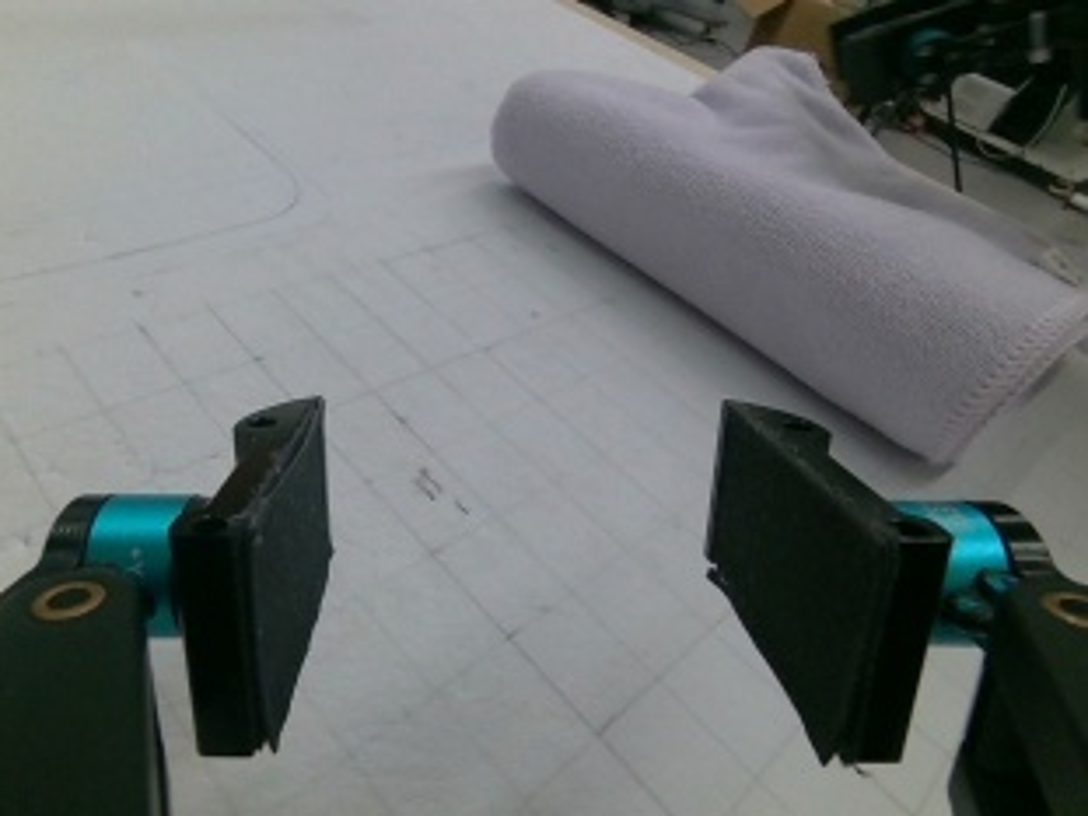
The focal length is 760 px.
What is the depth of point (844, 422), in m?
0.23
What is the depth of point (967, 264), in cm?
20.8
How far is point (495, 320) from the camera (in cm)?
23.1
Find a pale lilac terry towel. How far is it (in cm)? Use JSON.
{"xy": [893, 288], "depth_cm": 20.6}
